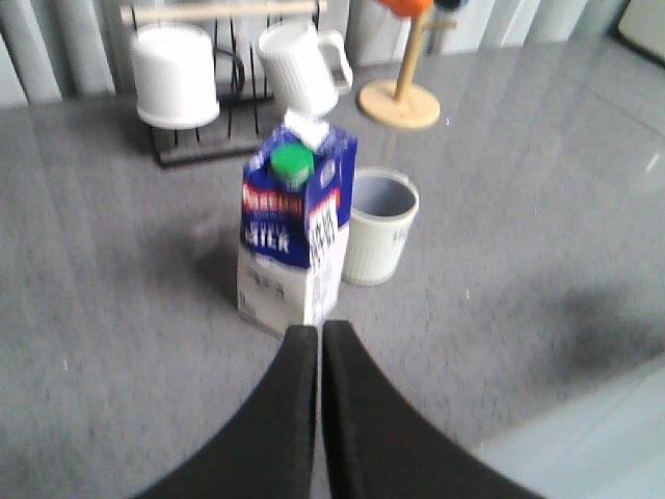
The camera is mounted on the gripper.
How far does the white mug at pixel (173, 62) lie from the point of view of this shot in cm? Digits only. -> 53.7
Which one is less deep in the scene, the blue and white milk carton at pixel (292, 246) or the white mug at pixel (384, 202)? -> blue and white milk carton
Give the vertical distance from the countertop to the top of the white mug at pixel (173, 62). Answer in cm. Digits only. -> 15.4
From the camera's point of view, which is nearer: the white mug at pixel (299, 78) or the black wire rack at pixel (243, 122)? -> white mug
